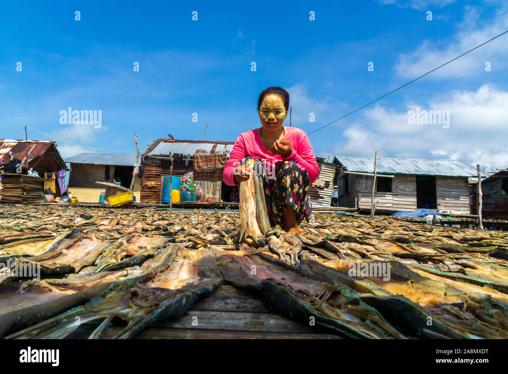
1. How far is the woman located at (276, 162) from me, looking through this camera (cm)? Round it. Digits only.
218
